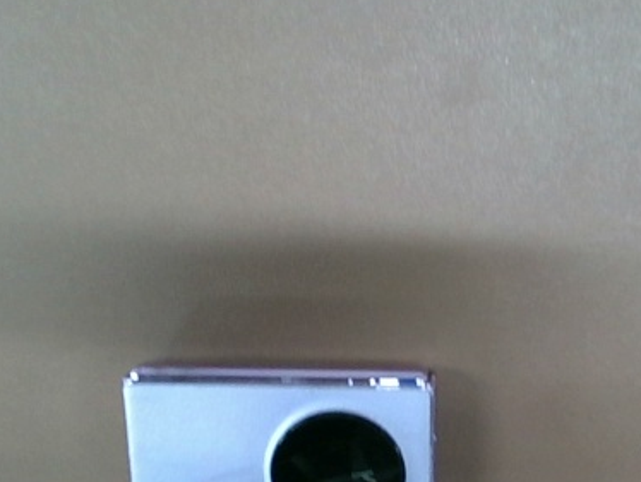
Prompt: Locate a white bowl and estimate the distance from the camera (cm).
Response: I can't tell, because I don't see any white bowl.

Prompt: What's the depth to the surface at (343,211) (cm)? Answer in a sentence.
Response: Measured from the camera, the surface at (343,211) is 16.0 cm away.

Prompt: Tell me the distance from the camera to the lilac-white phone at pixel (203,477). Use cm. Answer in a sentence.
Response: Relative to the camera, the lilac-white phone at pixel (203,477) sits at a depth of 15.7 cm.

